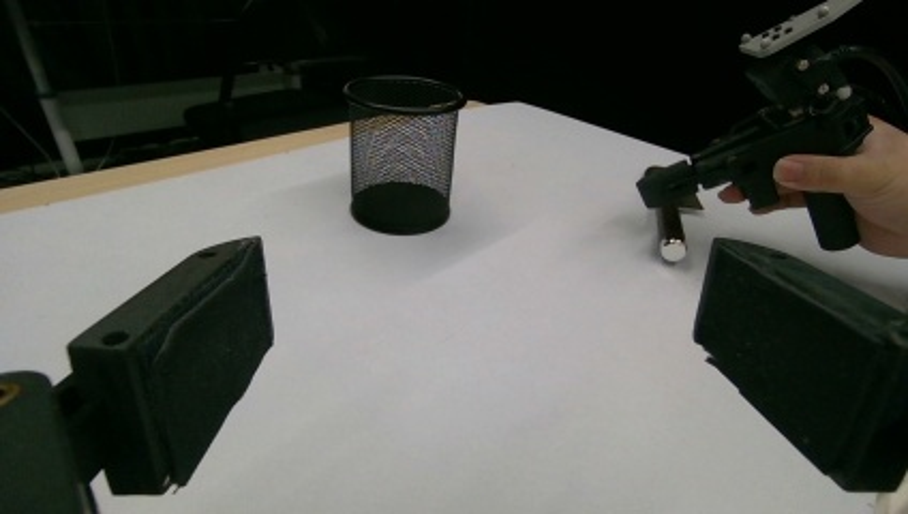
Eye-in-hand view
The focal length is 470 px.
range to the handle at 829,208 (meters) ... 0.317
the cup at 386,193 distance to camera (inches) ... 13.5
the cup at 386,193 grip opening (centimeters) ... 7.4
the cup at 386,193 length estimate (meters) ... 0.129
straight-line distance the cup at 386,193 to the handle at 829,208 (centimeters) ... 31.0
